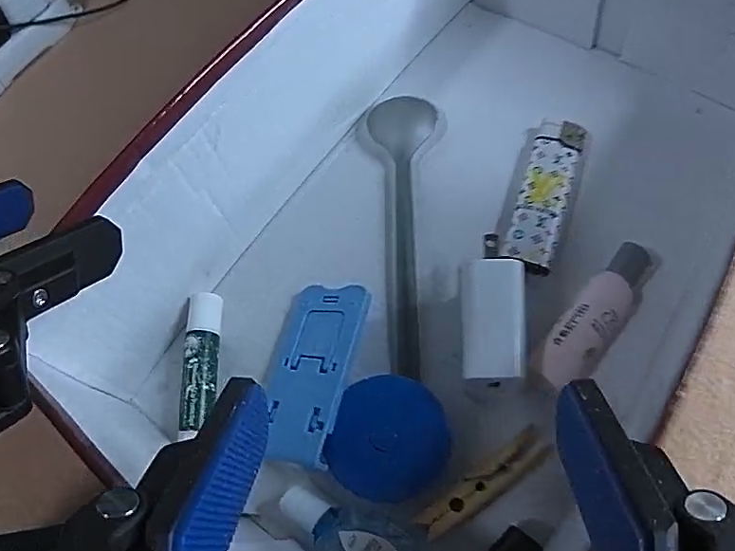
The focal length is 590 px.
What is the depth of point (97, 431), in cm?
15.5
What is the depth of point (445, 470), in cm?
21.6
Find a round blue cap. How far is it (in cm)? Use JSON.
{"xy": [388, 432], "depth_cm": 21.1}
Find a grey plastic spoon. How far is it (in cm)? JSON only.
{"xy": [402, 233], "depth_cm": 27.0}
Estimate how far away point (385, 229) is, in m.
0.272
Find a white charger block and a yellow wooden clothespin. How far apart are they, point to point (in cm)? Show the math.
White charger block: at (491, 323), depth ≈ 20.9 cm
Yellow wooden clothespin: at (487, 480), depth ≈ 20.7 cm
Gap across the image ≈ 6.0 cm
Depth gap = 20.9 − 20.7 = 0.2 cm
Straight-line distance = √(gap across the image² + depth gap²) = √(6.0² + 0.2²) = 6.0 cm
